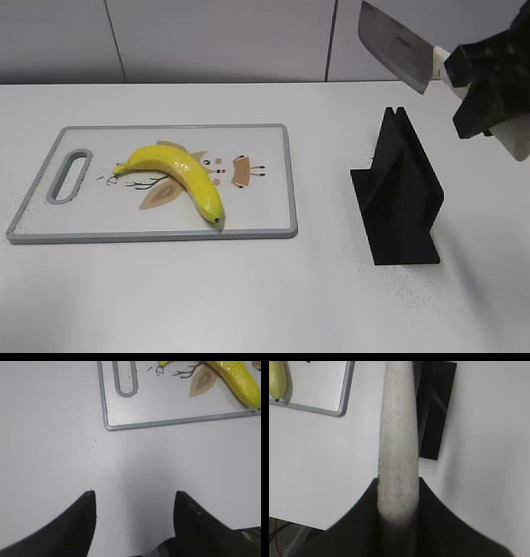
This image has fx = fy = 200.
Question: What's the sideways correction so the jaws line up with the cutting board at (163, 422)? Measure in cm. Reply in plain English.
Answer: Around 5.3cm to the right.

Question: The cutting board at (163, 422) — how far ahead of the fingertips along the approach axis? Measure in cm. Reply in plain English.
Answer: 25.0cm forward.

